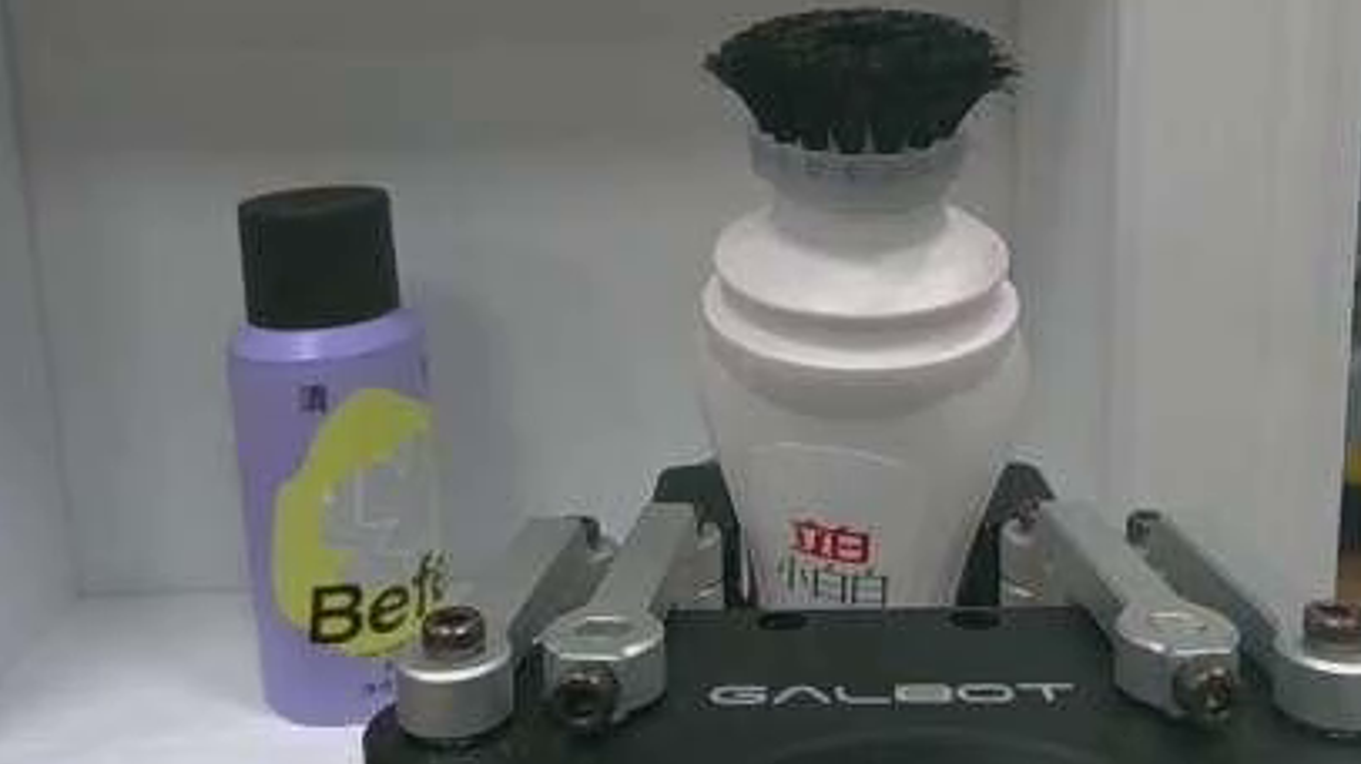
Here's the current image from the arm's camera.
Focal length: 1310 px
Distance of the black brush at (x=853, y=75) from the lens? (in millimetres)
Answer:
158 millimetres
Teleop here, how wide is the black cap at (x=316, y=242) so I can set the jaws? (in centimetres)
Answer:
3.3 centimetres
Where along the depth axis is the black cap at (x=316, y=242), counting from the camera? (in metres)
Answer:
0.292 metres
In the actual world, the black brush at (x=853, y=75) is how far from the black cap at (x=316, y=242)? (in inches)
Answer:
7.0 inches
